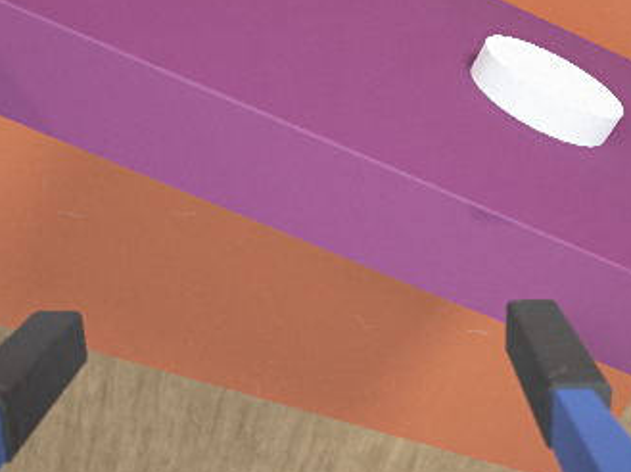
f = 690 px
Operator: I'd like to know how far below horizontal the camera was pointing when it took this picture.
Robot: ~55°
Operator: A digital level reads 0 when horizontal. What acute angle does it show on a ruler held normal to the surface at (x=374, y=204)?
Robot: ~90°
